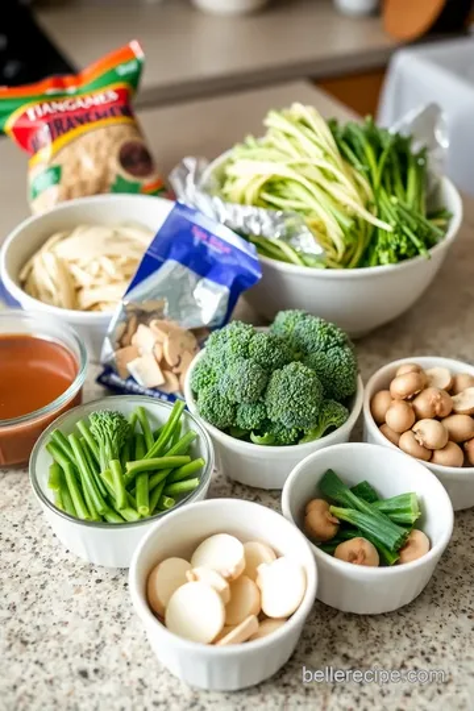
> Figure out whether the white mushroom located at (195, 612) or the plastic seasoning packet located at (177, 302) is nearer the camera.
I'd say the white mushroom.
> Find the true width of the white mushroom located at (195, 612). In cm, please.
Somewhere near 4 centimetres.
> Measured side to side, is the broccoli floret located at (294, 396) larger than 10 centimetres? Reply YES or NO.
NO
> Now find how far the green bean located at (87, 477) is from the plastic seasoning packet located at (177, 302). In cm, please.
~20 centimetres
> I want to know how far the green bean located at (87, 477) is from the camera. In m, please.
Looks like 0.83 metres.
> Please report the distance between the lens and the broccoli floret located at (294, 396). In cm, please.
I'd say 85 centimetres.
